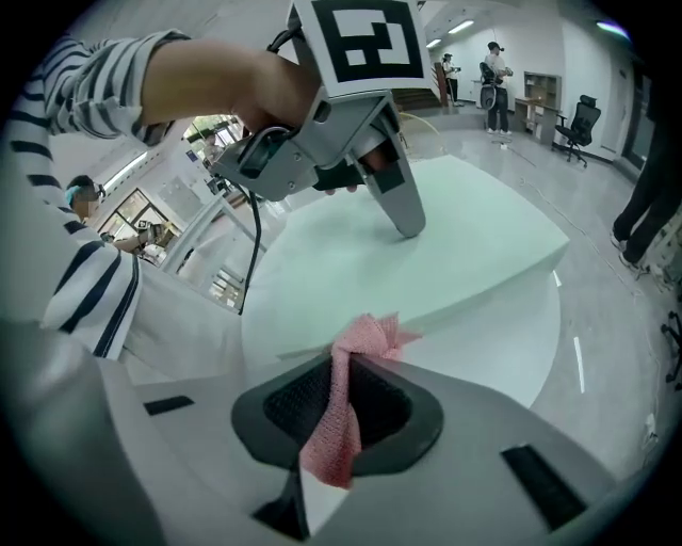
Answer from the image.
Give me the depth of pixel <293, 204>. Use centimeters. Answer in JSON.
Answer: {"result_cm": 208.7}
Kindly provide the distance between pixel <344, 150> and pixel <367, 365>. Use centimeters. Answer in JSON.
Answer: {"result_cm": 12.3}
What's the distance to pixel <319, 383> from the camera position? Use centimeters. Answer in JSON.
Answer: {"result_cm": 8.4}
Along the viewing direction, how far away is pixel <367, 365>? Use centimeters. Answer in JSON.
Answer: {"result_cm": 8.7}
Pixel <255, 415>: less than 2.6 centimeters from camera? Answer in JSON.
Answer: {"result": false}
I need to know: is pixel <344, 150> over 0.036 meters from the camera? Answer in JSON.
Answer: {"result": true}
